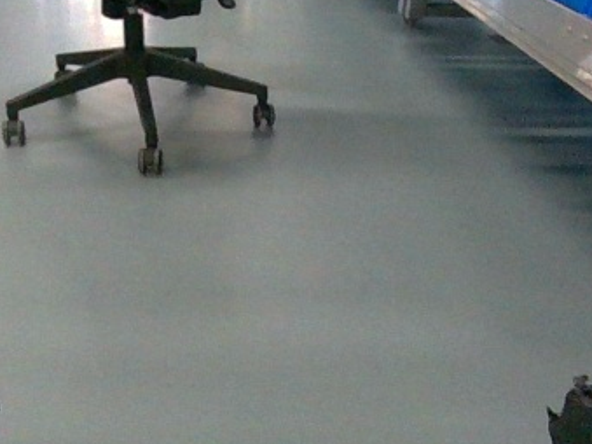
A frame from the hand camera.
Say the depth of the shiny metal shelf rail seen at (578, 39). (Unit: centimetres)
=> The shiny metal shelf rail seen at (578, 39) has a depth from the camera of 124 centimetres.
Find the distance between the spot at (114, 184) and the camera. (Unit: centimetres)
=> In camera coordinates, the spot at (114, 184) has a depth of 146 centimetres.
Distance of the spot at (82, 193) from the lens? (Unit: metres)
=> From where the picture was taken, the spot at (82, 193) is about 1.41 metres away.
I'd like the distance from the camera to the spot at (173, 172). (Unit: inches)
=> From where the picture was taken, the spot at (173, 172) is about 60 inches away.
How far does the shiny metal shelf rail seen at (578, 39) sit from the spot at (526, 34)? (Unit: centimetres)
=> The spot at (526, 34) and the shiny metal shelf rail seen at (578, 39) sit about 19 centimetres from each other.
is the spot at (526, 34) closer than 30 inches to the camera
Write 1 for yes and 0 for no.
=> 0
